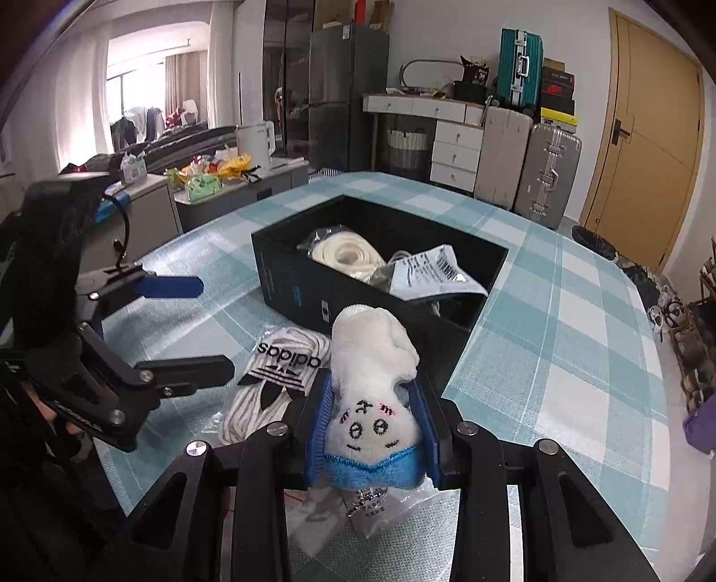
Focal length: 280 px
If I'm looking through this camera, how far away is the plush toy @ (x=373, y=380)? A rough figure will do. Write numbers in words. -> Four inches.
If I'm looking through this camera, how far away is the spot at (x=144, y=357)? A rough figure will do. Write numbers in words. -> Seven inches.
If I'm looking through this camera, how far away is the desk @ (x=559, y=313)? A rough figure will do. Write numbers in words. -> Ten inches.
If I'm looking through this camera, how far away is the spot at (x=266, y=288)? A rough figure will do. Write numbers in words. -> Nine inches.
